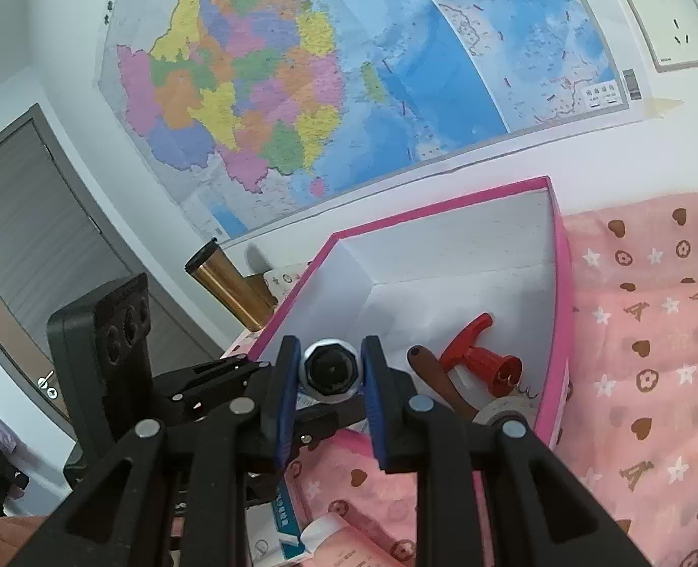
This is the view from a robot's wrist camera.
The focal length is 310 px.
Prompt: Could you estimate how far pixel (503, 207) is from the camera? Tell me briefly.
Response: The camera sees pixel (503, 207) at a depth of 0.268 meters.

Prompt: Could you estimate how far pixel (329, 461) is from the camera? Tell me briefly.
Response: The camera sees pixel (329, 461) at a depth of 0.269 meters.

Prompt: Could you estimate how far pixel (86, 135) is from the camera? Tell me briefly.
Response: The camera sees pixel (86, 135) at a depth of 0.728 meters.

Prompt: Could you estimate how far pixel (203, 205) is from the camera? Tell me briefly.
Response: The camera sees pixel (203, 205) at a depth of 0.631 meters.

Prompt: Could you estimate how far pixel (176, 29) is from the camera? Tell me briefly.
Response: The camera sees pixel (176, 29) at a depth of 0.299 meters.

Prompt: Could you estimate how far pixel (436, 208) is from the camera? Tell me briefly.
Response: The camera sees pixel (436, 208) at a depth of 0.311 meters.

